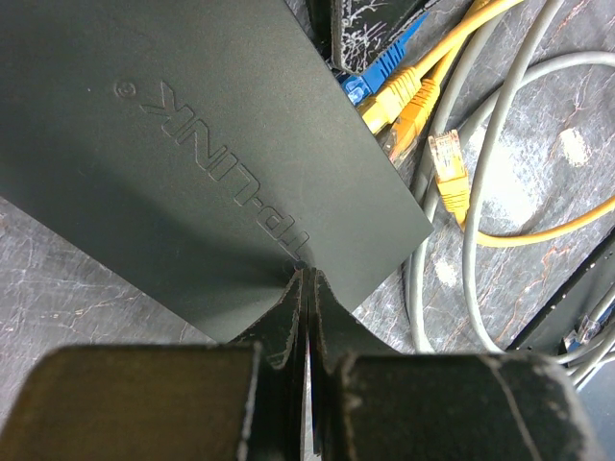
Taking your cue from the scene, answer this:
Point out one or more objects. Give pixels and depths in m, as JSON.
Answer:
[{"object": "loose yellow plug", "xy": [447, 168], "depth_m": 0.162}]

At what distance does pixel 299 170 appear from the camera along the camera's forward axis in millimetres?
136

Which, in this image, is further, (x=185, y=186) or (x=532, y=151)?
(x=532, y=151)

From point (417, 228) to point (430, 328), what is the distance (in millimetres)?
96

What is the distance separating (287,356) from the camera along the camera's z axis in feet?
0.23

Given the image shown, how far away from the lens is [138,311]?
0.514 ft

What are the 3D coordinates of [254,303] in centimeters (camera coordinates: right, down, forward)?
(-2.3, 2.8, 14.8)

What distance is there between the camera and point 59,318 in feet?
0.47

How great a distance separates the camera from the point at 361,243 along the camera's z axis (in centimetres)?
15.9

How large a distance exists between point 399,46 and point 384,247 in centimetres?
8.1

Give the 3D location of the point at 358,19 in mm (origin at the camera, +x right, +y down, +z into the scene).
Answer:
(14, -65, 114)

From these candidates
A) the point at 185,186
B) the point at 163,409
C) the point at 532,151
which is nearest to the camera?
the point at 163,409

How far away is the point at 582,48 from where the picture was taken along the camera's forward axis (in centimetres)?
20.5

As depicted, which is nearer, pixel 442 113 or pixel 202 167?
pixel 202 167

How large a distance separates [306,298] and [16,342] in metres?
0.12

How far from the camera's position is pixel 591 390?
0.36 meters

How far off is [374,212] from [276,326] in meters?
0.08

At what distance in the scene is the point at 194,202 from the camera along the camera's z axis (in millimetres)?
125
